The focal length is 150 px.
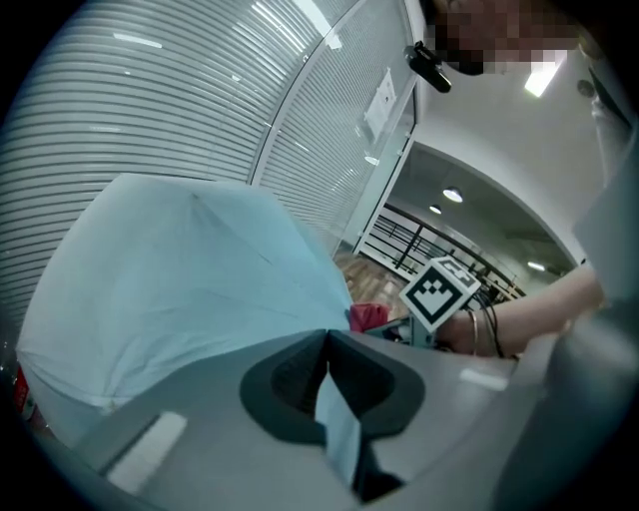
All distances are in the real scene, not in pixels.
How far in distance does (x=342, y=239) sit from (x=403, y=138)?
1.725 meters

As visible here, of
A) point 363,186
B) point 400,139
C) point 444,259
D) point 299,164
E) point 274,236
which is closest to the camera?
point 444,259

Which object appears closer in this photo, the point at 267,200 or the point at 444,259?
the point at 444,259

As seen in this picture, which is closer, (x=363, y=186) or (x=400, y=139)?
(x=363, y=186)

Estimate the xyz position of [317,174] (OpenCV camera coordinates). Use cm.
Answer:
(-2.6, -43.8, 74.7)

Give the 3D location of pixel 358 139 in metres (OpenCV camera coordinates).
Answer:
(0.242, -0.763, 0.825)

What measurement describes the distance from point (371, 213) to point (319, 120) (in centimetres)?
172.7

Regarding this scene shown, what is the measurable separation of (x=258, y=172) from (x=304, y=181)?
28.2cm

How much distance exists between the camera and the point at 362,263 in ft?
7.114

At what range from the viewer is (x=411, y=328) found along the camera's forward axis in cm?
16.2

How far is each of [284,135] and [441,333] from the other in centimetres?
70.9

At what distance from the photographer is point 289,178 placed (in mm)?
627

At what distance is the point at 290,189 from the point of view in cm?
67.2

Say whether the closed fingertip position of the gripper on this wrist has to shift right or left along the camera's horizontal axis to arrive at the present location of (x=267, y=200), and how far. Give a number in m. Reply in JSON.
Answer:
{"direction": "left", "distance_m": 0.125}

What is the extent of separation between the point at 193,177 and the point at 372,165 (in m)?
1.323

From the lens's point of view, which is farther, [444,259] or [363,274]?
[363,274]

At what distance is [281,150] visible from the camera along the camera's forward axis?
510mm

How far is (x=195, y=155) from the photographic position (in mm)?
304

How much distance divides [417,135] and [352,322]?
2856mm

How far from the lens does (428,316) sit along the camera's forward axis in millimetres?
143

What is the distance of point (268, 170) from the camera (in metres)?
0.522

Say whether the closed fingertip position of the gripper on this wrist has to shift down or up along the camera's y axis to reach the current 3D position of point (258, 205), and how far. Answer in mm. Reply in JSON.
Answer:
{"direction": "up", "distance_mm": 148}

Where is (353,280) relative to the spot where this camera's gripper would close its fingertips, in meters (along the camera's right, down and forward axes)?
(0.339, 0.220, 1.485)

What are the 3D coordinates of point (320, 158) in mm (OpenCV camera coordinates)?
(-5, -504, 697)

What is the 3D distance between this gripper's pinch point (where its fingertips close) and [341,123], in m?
0.928

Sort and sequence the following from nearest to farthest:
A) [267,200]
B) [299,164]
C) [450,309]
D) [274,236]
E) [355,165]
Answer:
[450,309] → [274,236] → [267,200] → [299,164] → [355,165]

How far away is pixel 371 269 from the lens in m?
2.128
